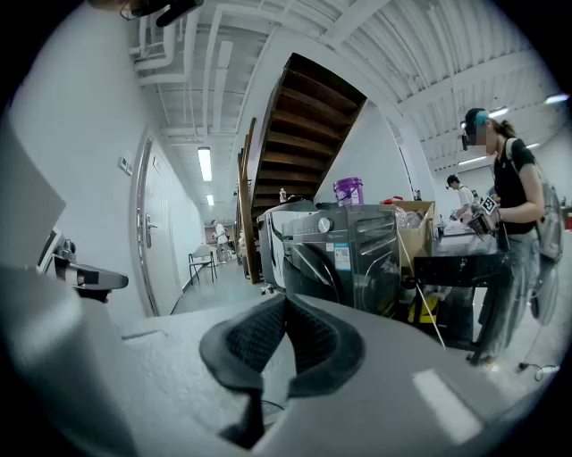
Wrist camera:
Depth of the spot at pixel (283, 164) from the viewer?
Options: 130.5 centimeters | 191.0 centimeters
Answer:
191.0 centimeters
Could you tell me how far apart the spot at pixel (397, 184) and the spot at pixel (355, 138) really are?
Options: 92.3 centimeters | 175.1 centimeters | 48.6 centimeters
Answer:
92.3 centimeters
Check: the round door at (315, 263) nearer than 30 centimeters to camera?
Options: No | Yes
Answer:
No
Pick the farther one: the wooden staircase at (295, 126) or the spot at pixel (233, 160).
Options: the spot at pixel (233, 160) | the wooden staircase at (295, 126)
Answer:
the spot at pixel (233, 160)
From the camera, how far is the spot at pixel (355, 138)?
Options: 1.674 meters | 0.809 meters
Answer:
1.674 meters
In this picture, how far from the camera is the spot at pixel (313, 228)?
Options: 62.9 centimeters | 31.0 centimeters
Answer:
62.9 centimeters
